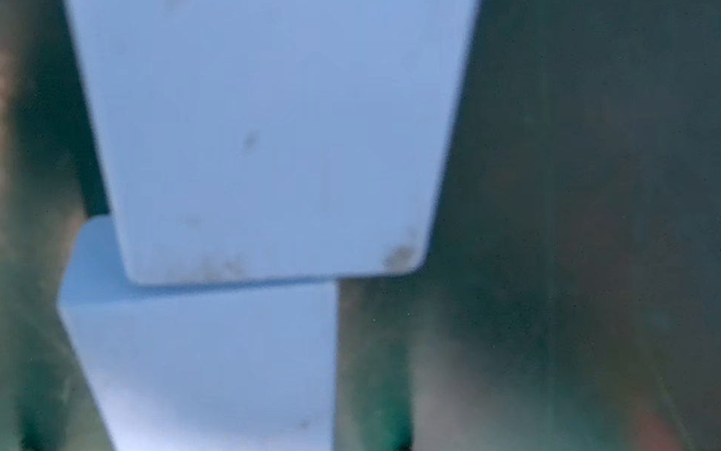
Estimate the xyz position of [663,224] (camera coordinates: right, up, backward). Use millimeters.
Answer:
(36, 1, -77)

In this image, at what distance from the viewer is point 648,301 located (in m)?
0.087

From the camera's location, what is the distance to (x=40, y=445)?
0.086 metres

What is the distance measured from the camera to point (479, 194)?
68mm

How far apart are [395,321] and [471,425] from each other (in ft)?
0.105

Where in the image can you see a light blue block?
[207,430]

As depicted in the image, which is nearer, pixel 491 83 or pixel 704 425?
pixel 491 83

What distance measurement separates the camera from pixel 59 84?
0.152 feet

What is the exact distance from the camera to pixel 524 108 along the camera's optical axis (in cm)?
6.1

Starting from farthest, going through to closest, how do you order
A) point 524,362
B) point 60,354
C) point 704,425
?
1. point 704,425
2. point 524,362
3. point 60,354

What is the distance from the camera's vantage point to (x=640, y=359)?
0.097m

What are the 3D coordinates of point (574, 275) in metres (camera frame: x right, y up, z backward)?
(0.028, -0.006, -0.081)

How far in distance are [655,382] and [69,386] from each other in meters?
0.096

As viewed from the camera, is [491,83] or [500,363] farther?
[500,363]

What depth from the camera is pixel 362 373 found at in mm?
87

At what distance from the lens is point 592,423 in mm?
107

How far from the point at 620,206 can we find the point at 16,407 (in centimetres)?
9.5
